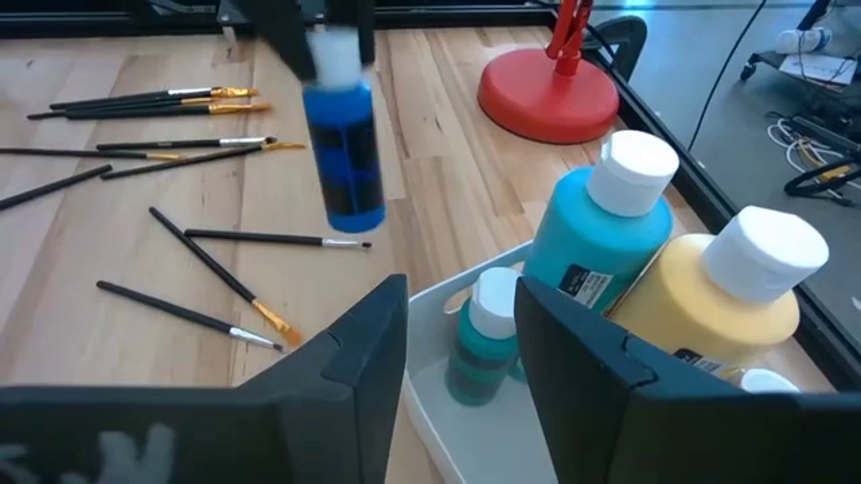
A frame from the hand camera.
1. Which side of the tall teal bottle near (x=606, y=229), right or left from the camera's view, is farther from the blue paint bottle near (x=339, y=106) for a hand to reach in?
right
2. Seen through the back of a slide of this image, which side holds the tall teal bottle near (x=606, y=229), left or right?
left
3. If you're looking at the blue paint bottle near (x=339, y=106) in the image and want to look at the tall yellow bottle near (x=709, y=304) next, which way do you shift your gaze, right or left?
right
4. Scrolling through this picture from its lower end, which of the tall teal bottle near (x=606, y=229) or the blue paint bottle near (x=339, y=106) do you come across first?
the tall teal bottle
